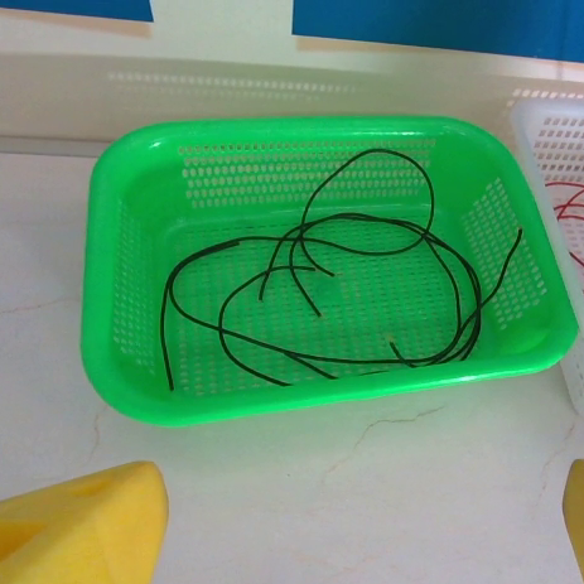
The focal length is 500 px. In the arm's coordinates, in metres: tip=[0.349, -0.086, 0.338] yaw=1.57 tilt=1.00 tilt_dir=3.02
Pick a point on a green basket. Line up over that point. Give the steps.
Green basket: at (183, 188)
Spot straight below the gripper: (287, 571)
Error right in the picture ≈ -0.119 m
Error up in the picture ≈ 0.313 m
Picture right, in the arm's axes = (cos(yaw), sin(yaw)) = (cos(1.57), sin(1.57)) = (0.001, 1.000)
Picture up, in the arm's axes = (-sin(yaw), cos(yaw)) = (-1.000, 0.001)
Move = error right × picture right + error up × picture up = -0.119 × (0.001, 1.000) + 0.313 × (-1.000, 0.001) = (-0.313, -0.119) m
Goal = tip + move = (0.349, -0.086) + (-0.313, -0.119) = (0.036, -0.205) m
Length of the move = √((-0.313)² + (-0.119)²) = 0.335 m
Lined up already (within 0.02 m)? 0.335 ≥ 0.02, so no
